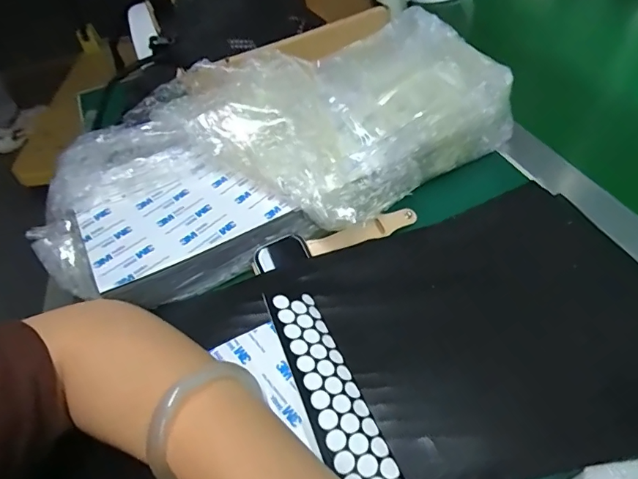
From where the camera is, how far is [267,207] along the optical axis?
32.9cm

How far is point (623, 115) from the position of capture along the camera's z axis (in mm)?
809

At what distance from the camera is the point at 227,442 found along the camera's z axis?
0.20m

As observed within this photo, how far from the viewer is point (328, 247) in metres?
0.33

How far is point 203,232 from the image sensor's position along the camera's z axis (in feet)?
1.05

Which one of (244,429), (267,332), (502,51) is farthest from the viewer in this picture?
(502,51)

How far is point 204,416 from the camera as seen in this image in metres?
0.21

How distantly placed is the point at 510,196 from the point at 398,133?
0.368ft

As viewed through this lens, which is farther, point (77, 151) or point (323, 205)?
point (77, 151)

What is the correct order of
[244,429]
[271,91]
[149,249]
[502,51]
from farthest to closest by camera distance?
[502,51]
[271,91]
[149,249]
[244,429]

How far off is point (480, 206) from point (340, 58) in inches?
6.94

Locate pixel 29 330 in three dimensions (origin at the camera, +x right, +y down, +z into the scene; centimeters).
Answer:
(-15.5, 4.9, 24.2)

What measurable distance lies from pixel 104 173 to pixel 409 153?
23.6 cm

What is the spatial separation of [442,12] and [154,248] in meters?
0.53

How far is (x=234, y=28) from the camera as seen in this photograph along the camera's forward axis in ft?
1.29

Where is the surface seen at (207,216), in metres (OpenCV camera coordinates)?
(-0.082, -0.017, 0.331)

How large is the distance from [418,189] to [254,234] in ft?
0.48

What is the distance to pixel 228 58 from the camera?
380 millimetres

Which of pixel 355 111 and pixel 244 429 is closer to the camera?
pixel 244 429

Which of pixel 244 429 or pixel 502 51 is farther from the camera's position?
pixel 502 51

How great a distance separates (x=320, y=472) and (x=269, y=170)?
20.9 cm

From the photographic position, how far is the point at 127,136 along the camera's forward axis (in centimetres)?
35.4

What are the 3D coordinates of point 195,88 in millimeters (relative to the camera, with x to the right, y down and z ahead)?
(-100, -122, 367)
